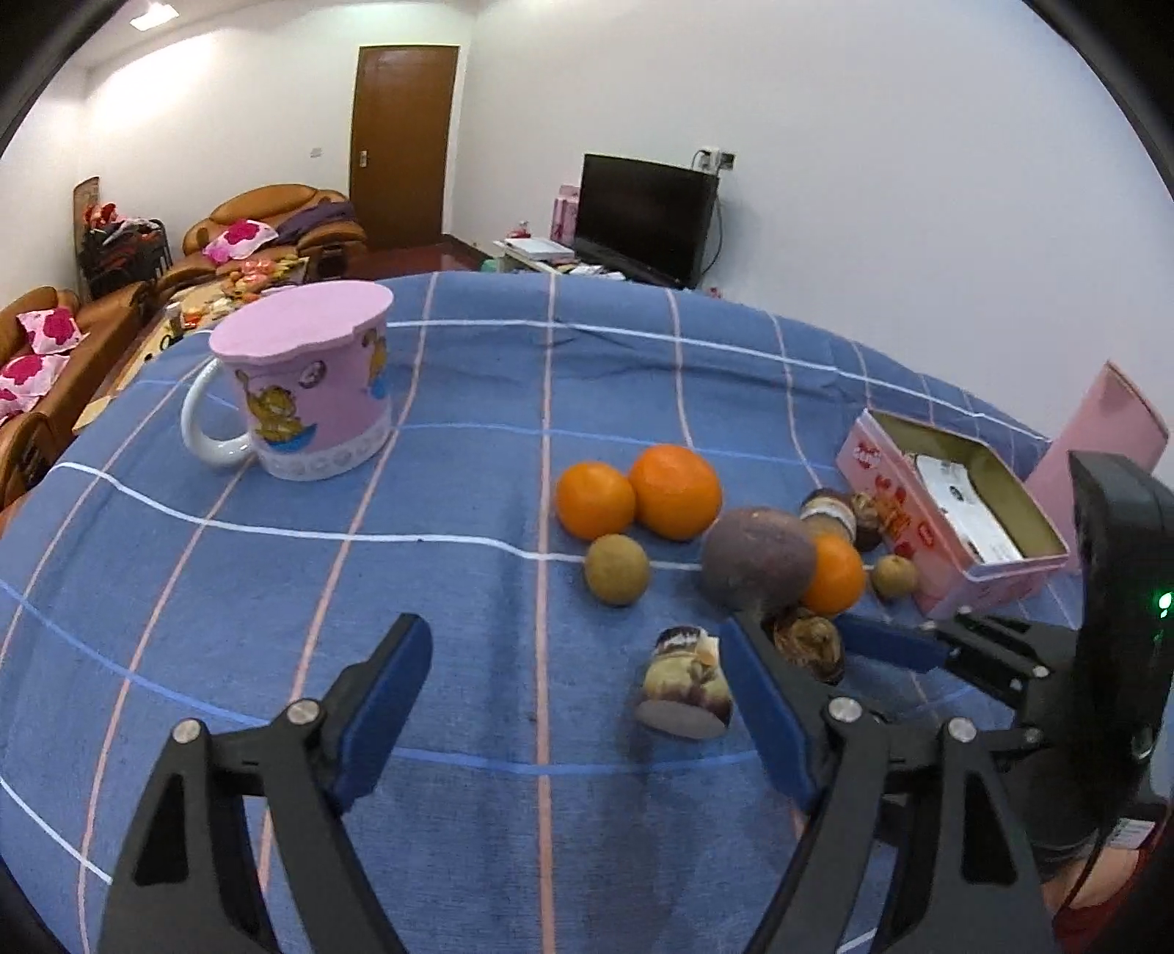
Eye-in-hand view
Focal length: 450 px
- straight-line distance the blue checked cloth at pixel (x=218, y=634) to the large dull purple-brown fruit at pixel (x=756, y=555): 21.8 centimeters.
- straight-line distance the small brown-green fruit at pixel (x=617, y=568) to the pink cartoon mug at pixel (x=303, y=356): 16.2 centimeters.
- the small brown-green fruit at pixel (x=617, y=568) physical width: 2.6 centimeters.
